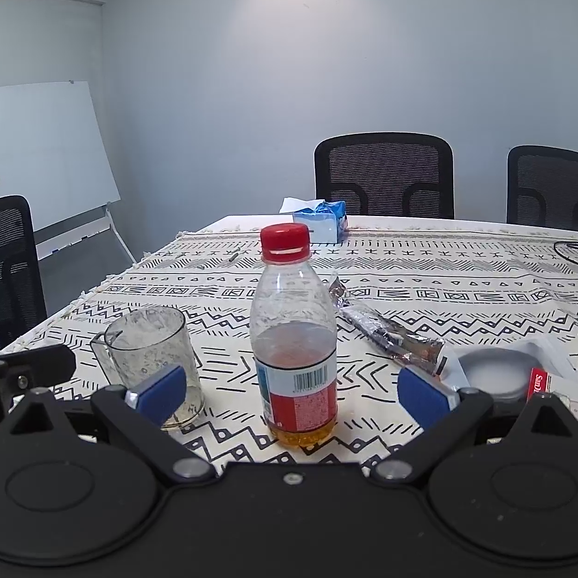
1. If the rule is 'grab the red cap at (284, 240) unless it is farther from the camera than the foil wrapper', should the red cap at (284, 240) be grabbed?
yes
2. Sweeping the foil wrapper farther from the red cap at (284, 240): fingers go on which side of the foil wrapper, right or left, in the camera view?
left
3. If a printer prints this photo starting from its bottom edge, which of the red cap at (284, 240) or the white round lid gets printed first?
the white round lid
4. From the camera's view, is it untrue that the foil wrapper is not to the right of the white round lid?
no
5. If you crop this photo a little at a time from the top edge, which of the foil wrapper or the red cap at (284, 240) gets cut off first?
the red cap
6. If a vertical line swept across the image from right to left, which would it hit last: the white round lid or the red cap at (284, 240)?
the red cap
